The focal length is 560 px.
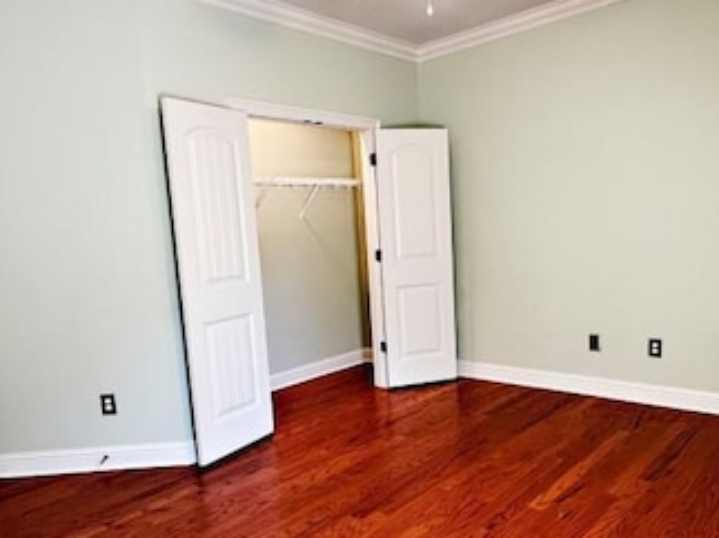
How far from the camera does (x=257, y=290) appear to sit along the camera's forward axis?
3.40 m

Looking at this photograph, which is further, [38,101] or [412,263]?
[412,263]

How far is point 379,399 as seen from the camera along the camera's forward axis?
4076mm

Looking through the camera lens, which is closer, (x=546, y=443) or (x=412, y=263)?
(x=546, y=443)

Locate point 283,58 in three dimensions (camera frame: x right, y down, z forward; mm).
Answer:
(-462, -1289, 3632)

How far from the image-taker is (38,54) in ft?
9.68

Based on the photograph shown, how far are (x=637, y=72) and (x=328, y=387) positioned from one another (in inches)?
122

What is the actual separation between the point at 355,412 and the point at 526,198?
6.39ft

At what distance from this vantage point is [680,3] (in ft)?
10.8

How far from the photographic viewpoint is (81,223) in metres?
3.01

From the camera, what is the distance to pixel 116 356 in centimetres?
307

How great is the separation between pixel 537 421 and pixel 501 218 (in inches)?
60.2

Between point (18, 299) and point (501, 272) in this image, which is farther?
point (501, 272)

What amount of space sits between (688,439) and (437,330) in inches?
73.7

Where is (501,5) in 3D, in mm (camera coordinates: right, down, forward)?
(922, -1661, 3702)

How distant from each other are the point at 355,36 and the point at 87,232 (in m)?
2.24

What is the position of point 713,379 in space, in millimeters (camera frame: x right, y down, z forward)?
(2157, 685, 3280)

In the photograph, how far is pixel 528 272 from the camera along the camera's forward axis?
4051 mm

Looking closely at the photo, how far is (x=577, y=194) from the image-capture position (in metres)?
3.77

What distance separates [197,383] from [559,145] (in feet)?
9.18

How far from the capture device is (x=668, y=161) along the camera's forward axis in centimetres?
338
